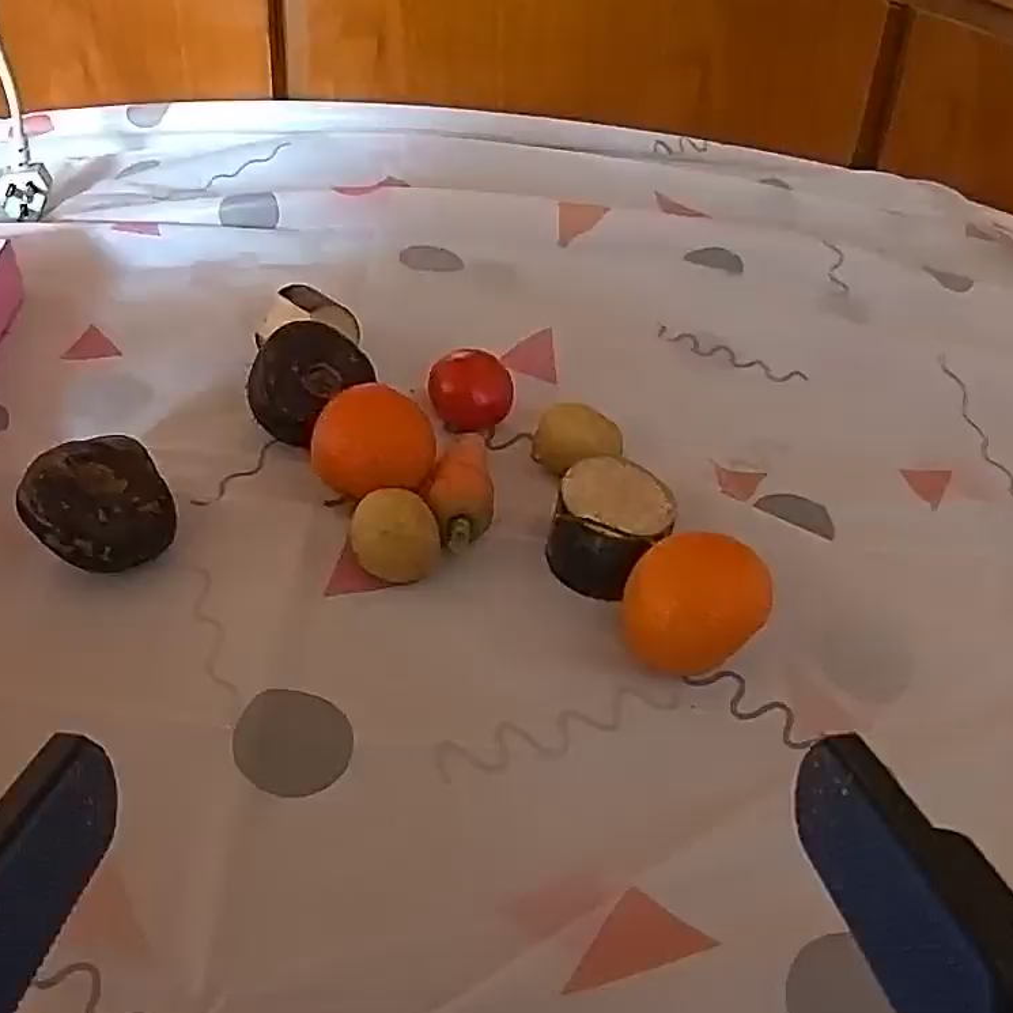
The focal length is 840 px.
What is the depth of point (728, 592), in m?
0.201
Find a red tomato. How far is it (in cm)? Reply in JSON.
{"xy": [469, 386], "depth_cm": 28.7}
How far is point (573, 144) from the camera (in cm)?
47.4
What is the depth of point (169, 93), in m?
0.488
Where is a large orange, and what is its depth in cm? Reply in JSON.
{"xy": [695, 596], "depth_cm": 20.2}
